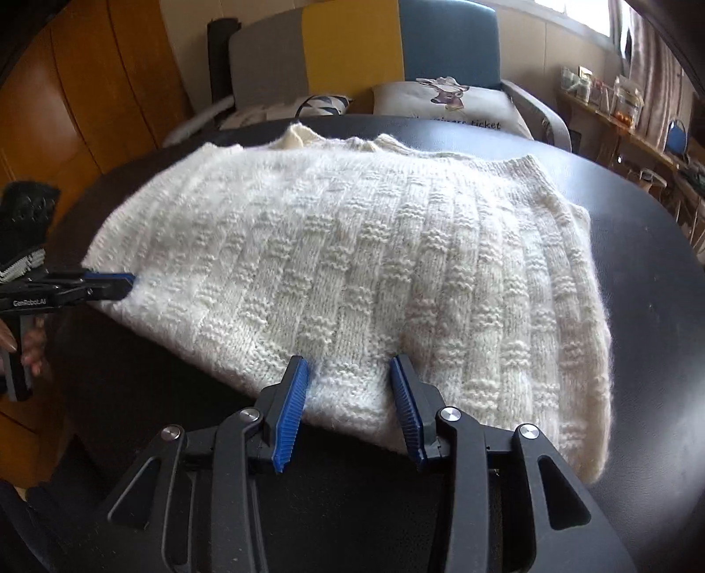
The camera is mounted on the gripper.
The depth gap between point (264,270) and the farther point (411,100) is 51.1 cm.
The z-distance from the camera to point (238,87) is 88.0 cm.
Point (480,358) and point (554,240) differ in depth, and the closer of them is point (480,358).
The z-distance from the camera to point (421,264) is 13.2 cm.
The estimated depth of point (158,279) from the camera is 16.1 cm.
